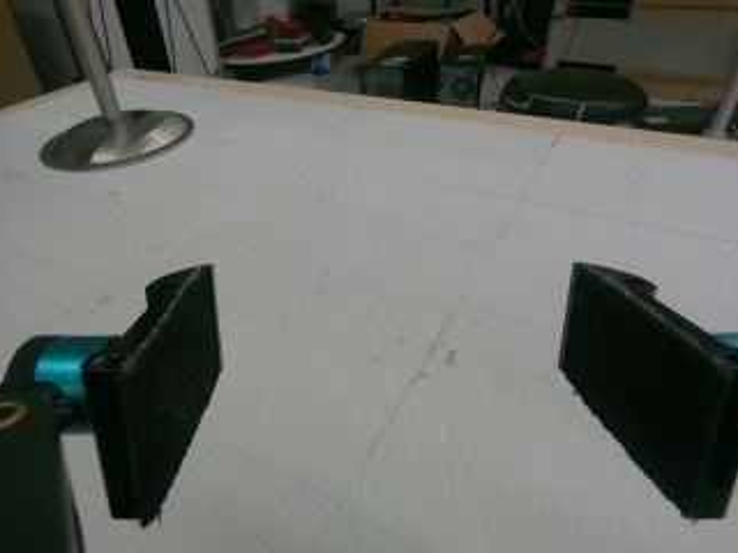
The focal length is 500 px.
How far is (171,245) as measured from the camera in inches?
12.91

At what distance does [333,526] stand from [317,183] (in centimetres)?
26.9

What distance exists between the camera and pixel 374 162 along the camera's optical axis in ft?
1.370

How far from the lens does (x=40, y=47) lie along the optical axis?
197.1 centimetres

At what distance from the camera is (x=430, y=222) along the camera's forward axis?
0.340m

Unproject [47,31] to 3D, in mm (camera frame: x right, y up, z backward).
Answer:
(-1288, 984, -1915)

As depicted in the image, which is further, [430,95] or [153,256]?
[430,95]

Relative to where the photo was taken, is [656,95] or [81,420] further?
[656,95]

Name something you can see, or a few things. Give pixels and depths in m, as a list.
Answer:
- stand [116,137]: 0.465 m

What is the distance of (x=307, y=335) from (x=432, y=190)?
0.558 ft

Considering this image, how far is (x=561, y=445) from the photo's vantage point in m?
0.203

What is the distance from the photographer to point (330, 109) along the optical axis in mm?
524

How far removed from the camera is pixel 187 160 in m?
0.440

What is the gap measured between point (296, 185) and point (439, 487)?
26.4 cm

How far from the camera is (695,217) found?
0.335 m

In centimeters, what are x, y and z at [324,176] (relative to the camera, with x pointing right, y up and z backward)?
(-3.6, 8.0, -40.0)

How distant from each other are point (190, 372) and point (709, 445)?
0.259 ft

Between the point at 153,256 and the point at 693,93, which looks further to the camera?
the point at 693,93
